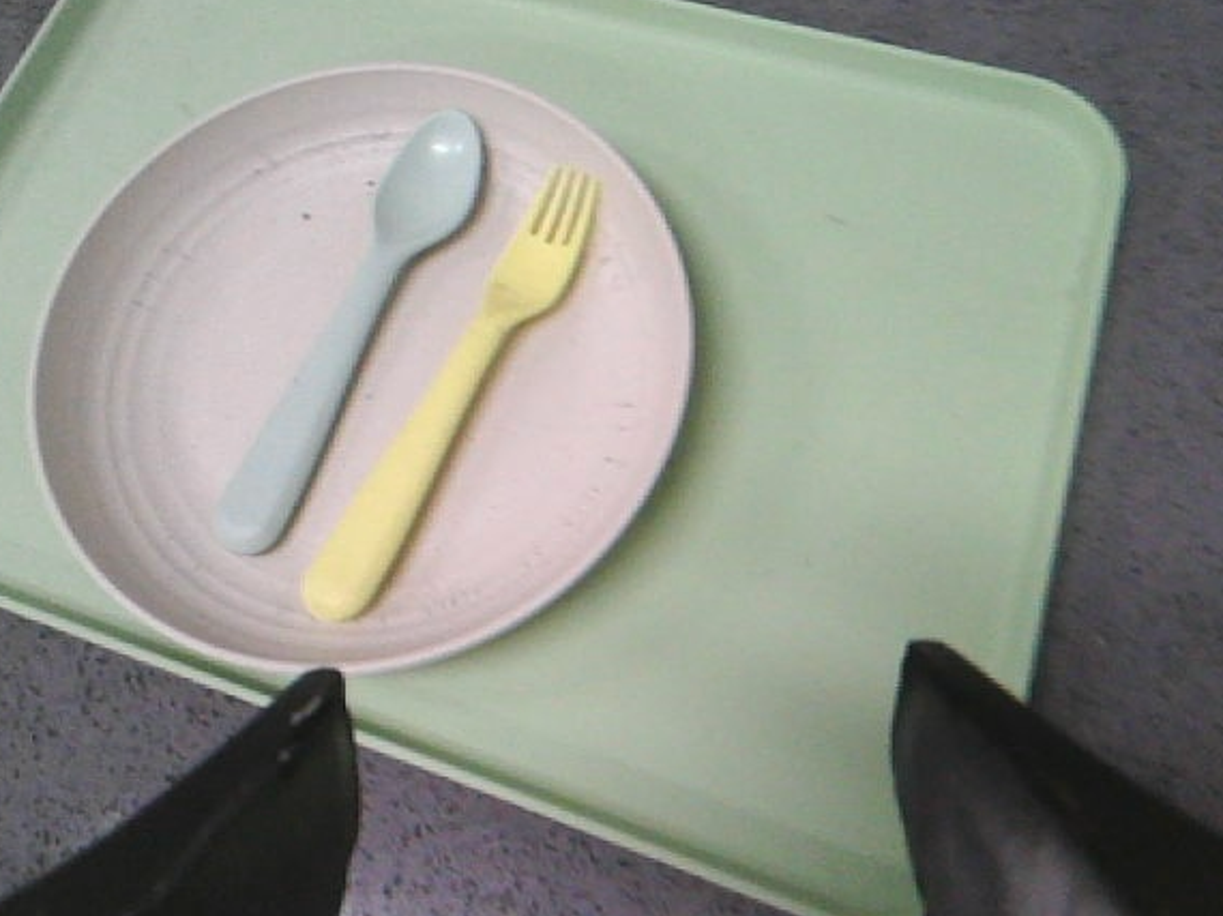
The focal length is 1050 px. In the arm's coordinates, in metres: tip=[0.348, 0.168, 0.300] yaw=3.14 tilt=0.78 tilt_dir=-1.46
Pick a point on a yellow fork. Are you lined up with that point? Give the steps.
Yellow fork: at (455, 417)
Where the gripper would land if lowered straight down: (718, 837)
Gap right in the image ≈ -0.071 m
Gap up in the image ≈ 0.119 m
Image right, in the arm's axes = (cos(yaw), sin(yaw)) = (cos(3.14), sin(3.14)) = (-1.000, 0.002)
Image up, in the arm's axes = (-sin(yaw), cos(yaw)) = (-0.002, -1.000)
Move = gap right × image right + gap up × image up = -0.071 × (-1.000, 0.002) + 0.119 × (-0.002, -1.000) = (0.071, -0.119) m
New position = tip + move = (0.348, 0.168) + (0.071, -0.119) = (0.419, 0.049) m
Length of the move = √(0.071² + (-0.119)²) = 0.139 m
Lined up (within 0.02 m)? 0.139 ≥ 0.02, so no
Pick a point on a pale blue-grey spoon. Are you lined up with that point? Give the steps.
Pale blue-grey spoon: at (348, 361)
Where the gripper would land if lowered straight down: (718, 837)
Gap right in the image ≈ -0.105 m
Gap up in the image ≈ 0.140 m
Image right, in the arm's axes = (cos(yaw), sin(yaw)) = (cos(3.14), sin(3.14)) = (-1.000, 0.002)
Image up, in the arm's axes = (-sin(yaw), cos(yaw)) = (-0.002, -1.000)
Move = gap right × image right + gap up × image up = -0.105 × (-1.000, 0.002) + 0.140 × (-0.002, -1.000) = (0.105, -0.140) m
New position = tip + move = (0.348, 0.168) + (0.105, -0.140) = (0.453, 0.028) m
Length of the move = √(0.105² + (-0.140)²) = 0.175 m
Lined up (within 0.02 m)? 0.175 ≥ 0.02, so no
